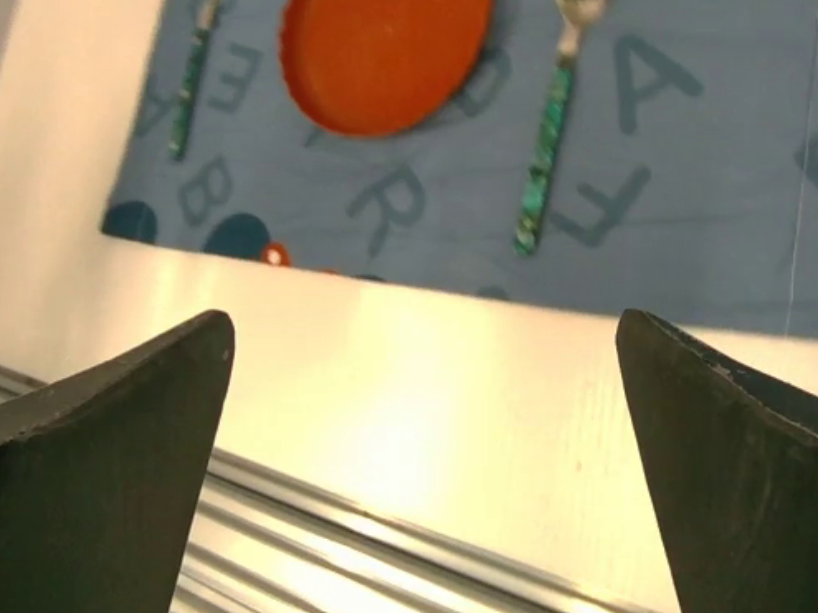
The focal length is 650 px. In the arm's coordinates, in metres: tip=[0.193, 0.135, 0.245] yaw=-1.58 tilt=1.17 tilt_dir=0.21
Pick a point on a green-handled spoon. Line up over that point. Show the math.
Green-handled spoon: at (559, 96)
Going straight down, the gripper lands at: (619, 366)
Offset right in the image ≈ -0.024 m
Offset up in the image ≈ 0.163 m
Image right, in the arm's axes = (cos(yaw), sin(yaw)) = (cos(-1.58), sin(-1.58)) = (-0.009, -1.000)
Image up, in the arm's axes = (-sin(yaw), cos(yaw)) = (1.000, -0.009)
Move = offset right × image right + offset up × image up = -0.024 × (-0.009, -1.000) + 0.163 × (1.000, -0.009) = (0.163, 0.023) m
Goal = tip + move = (0.193, 0.135) + (0.163, 0.023) = (0.356, 0.158) m
Distance to move = √(0.163² + 0.023²) = 0.165 m
Lined up before the move (within 0.02 m)? 0.165 ≥ 0.02, so no
